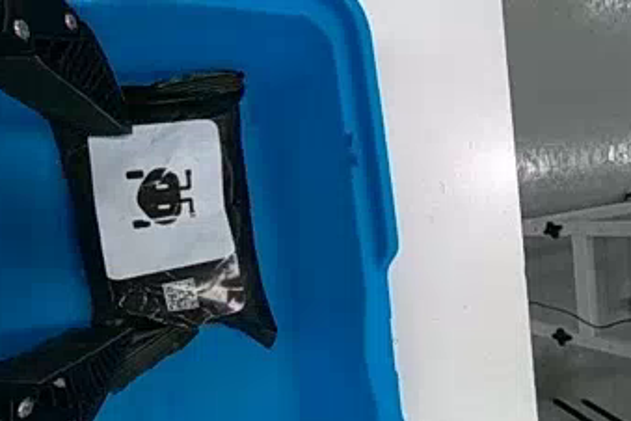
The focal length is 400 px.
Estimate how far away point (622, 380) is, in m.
1.714
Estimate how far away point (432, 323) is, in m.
0.280
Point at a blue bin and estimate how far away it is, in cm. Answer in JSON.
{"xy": [306, 393], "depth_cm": 22.3}
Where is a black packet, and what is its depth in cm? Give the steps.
Pixel: (194, 293)
Edge pixels: (145, 86), (177, 326)
Size in the image = √((177 − 145)² + (326 − 86)²) = 242 px
True size ≈ 11.1 cm
Distance from the camera = focal length × true size / size in the image = 400 × 11.1 / 242 = 18.3 cm
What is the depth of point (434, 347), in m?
0.280
